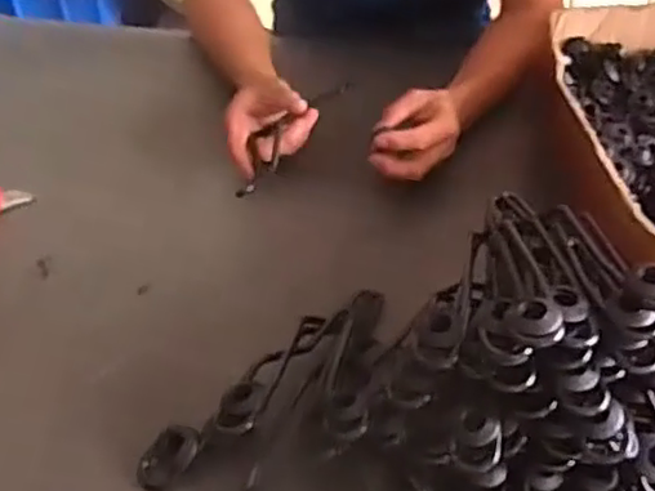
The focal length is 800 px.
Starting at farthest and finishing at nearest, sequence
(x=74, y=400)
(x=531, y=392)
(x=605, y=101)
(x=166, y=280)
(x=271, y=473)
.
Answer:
1. (x=605, y=101)
2. (x=166, y=280)
3. (x=74, y=400)
4. (x=271, y=473)
5. (x=531, y=392)

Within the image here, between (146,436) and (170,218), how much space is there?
0.26 metres

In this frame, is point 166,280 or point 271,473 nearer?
point 271,473

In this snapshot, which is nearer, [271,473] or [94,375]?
[271,473]

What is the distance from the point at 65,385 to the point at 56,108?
39.4 cm

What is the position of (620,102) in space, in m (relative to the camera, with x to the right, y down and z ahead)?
(0.344, -0.167, 0.909)

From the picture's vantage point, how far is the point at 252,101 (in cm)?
84.5

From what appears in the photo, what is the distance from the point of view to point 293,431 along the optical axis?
59.6 cm

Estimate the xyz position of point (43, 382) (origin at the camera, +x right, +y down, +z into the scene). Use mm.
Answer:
(-223, 109, 661)

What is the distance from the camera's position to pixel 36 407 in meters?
0.64

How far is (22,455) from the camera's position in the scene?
61.5 cm

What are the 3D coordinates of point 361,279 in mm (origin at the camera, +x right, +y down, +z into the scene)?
(35, 33, 779)

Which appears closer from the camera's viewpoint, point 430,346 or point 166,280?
point 430,346

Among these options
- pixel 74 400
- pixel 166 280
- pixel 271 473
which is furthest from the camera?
pixel 166 280

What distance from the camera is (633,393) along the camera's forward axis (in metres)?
0.55

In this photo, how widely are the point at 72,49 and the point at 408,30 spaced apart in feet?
1.48

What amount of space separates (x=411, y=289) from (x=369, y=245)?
0.07 m

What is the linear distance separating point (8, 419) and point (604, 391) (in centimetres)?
44.2

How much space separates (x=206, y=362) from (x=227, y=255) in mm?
133

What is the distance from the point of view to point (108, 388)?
0.66m

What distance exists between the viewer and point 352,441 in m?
0.57

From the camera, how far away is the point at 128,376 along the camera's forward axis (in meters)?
0.68

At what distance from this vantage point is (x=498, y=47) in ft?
3.07
